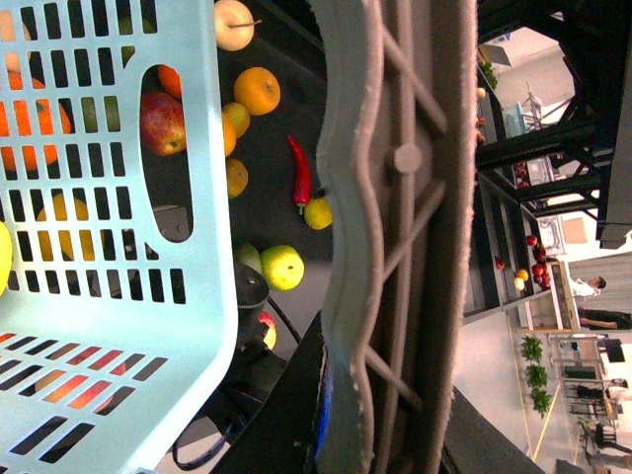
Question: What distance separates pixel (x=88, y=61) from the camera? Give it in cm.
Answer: 22.0 centimeters

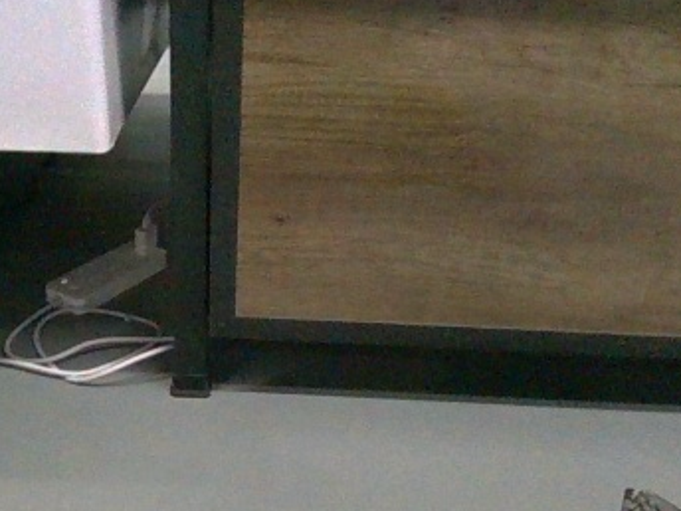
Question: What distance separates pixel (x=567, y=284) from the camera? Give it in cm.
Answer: 95.9 centimeters

